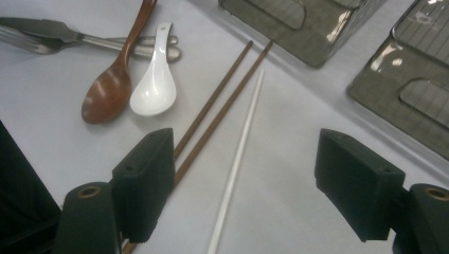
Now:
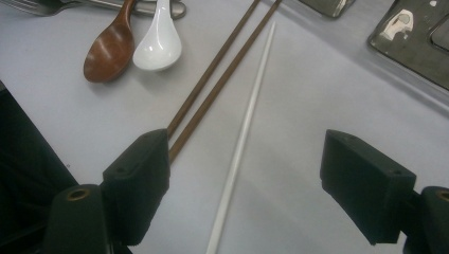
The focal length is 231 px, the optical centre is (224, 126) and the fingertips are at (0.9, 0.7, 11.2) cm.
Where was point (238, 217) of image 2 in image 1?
out of view
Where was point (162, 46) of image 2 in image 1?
[158, 90]
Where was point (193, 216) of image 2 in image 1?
out of view
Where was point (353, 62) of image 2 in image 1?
[334, 110]
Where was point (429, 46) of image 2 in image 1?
[397, 102]
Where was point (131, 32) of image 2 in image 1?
[129, 74]
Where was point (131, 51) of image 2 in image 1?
[128, 93]
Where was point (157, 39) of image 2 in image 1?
[153, 84]
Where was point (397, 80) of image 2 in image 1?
[373, 128]
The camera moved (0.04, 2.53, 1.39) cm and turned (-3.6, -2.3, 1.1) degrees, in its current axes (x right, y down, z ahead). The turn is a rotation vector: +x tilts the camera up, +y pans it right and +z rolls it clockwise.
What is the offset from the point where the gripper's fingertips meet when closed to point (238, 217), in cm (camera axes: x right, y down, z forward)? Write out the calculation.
Same point in image 1: out of view, so can't triangulate
Depth ≈ 16.7 cm
Right of the camera = (x - centre x) * depth / focal length = (238 - 224) * 16.7 / 231 = 1.0 cm
Down from the camera = (y - centre y) * depth / focal length = (217 - 126) * 16.7 / 231 = 6.6 cm
Offset = (right, down, depth) - fingertips = (1.0, 6.6, 16.7) - (0.9, 0.7, 11.2) = (0.1, 5.9, 5.5) cm
Between the fingers? no
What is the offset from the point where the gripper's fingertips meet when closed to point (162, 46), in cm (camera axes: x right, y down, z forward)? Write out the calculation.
Same point in image 1: (158, 90)
Lens distortion: small
Without the rotation = (158, 90) rotated by (3.6, 2.3, -1.1) degrees = (166, 77)
Parallax in y = 77 - 46 = 31 px
Pixels from centre = 77 - 126 = -49 px
Depth = (focal length * move down - pixels from centre * move ahead) / parallax = (231 * 2.53 - (-49) * 1.39) / 31 = (584.43 - (-68.11)) / 31 = 652.54 / 31 = 21.0 cm
Right of the camera = (x - centre x) * depth / focal length = (162 - 224) * 21.0 / 231 = -5.6 cm
Down from the camera = (y - centre y) * depth / focal length = (46 - 126) * 21.0 / 231 = -7.3 cm
Offset = (right, down, depth) - fingertips = (-5.6, -7.3, 21.0) - (0.9, 0.7, 11.2) = (-6.5, -8.0, 9.8) cm
Between the fingers? no
